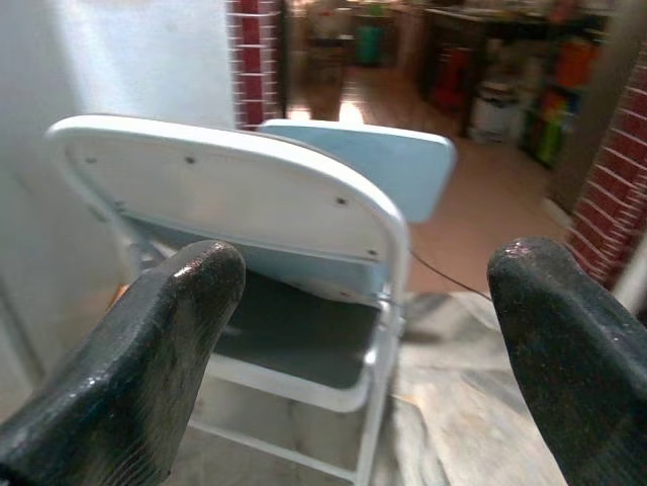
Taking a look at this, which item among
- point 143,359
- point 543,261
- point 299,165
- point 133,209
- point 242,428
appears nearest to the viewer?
point 143,359

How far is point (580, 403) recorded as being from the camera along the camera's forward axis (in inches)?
2.68

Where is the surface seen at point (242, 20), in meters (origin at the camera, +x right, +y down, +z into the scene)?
(-0.156, -0.427, 0.797)

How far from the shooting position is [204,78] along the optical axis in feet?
2.770

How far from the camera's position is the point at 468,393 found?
1.090 meters

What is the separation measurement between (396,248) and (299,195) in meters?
0.111

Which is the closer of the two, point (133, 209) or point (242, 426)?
point (133, 209)

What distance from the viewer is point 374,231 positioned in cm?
39.4

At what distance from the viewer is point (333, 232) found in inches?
16.70

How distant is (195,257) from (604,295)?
0.253 ft

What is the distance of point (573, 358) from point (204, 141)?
14.05 inches

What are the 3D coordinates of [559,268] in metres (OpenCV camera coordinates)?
(0.047, 0.006, 0.080)

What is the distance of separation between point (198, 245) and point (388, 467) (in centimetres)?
97.6

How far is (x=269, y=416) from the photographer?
0.974 meters

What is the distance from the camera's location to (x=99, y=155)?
44.2cm

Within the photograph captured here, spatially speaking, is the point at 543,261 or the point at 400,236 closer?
the point at 543,261

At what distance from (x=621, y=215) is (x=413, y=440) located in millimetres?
855

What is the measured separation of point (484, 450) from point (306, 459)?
16.67 inches

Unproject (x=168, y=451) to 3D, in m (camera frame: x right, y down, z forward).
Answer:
(-0.027, 0.038, 0.072)

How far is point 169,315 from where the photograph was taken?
6.8 centimetres

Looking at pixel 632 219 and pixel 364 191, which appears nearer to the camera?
pixel 364 191

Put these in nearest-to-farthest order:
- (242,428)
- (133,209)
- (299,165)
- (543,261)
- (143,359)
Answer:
(143,359) < (543,261) < (299,165) < (133,209) < (242,428)

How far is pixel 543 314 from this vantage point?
77mm
